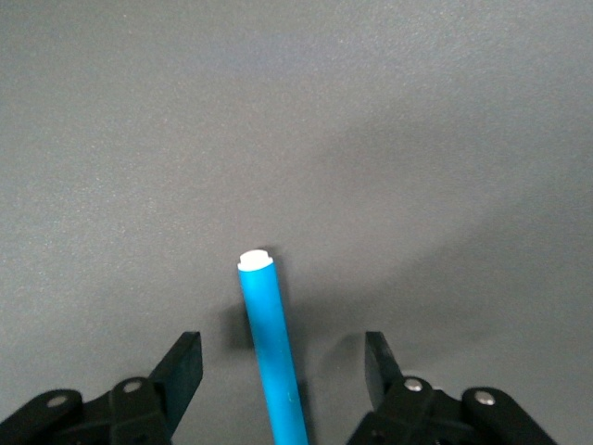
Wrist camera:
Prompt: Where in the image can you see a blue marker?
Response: column 272, row 351

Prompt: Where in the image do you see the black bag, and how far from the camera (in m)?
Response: not in view

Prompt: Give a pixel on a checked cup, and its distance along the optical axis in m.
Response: no checked cup in this image

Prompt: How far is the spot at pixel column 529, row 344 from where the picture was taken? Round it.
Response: around 0.16 metres

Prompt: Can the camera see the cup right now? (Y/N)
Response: N

